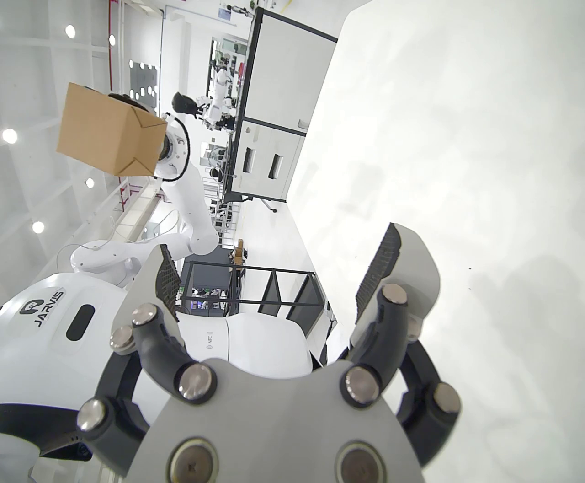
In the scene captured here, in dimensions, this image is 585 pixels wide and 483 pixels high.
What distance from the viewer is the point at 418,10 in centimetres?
32.0

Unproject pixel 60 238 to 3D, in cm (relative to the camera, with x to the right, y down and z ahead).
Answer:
(-484.8, 6.0, 456.5)

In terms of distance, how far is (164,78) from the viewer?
5.641m

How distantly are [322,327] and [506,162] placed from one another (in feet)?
5.707

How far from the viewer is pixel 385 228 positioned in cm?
35.4

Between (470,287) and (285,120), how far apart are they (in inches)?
35.68

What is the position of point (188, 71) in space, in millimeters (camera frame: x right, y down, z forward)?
(-2519, -4403, 5636)

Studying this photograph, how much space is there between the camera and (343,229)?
18.64 inches

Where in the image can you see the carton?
(110, 132)

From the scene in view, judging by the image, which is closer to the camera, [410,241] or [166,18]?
[410,241]

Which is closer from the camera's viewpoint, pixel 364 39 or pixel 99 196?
pixel 364 39

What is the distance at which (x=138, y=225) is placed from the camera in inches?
232.37

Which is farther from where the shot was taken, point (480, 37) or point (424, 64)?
point (424, 64)

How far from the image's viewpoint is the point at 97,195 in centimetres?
535.5

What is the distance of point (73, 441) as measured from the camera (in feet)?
0.999

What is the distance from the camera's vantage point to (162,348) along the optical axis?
0.066m

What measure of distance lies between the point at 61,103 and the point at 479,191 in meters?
6.732

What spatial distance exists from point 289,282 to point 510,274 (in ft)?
8.047
